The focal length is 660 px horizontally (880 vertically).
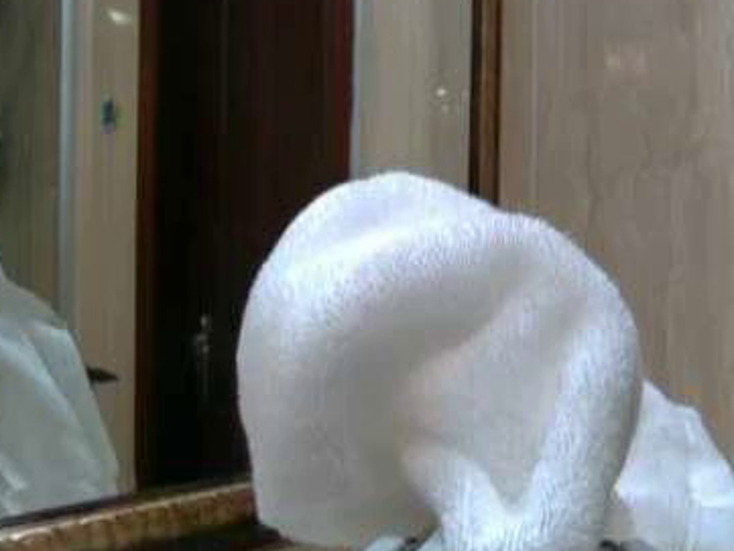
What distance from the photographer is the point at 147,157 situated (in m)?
1.622

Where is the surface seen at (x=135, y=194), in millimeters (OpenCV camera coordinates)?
(-547, -145, 1690)

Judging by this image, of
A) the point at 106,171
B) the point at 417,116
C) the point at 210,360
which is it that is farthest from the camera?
the point at 106,171

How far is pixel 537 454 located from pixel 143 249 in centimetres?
156.5

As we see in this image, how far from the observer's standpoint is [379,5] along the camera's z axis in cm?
108.4

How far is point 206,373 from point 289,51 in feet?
1.936

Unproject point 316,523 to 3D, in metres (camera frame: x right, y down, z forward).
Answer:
(-0.015, 0.055, 0.198)

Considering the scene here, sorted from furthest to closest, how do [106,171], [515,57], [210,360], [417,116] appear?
[106,171]
[210,360]
[417,116]
[515,57]

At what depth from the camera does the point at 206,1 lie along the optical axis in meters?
1.678

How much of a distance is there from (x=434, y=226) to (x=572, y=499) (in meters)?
0.066

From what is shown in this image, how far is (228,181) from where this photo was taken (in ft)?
5.156

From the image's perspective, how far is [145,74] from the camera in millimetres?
1633

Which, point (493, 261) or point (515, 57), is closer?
point (493, 261)

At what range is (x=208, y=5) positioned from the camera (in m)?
1.671

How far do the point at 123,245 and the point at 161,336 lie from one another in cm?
24.4

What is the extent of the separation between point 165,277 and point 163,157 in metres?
0.209

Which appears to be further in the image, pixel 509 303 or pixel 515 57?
pixel 515 57

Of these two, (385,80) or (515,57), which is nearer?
(515,57)

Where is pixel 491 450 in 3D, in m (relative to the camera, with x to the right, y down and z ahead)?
(0.033, 0.035, 0.173)

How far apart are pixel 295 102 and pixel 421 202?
47.55 inches

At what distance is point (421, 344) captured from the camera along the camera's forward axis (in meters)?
0.181

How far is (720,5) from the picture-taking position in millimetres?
677

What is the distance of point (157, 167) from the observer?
5.310ft
